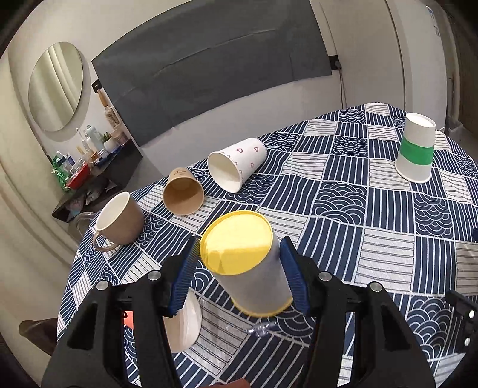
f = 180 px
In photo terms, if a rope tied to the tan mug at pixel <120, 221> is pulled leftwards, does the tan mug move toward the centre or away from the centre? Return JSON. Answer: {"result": "away from the centre"}
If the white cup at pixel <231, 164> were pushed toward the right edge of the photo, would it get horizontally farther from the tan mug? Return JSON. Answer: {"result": "yes"}
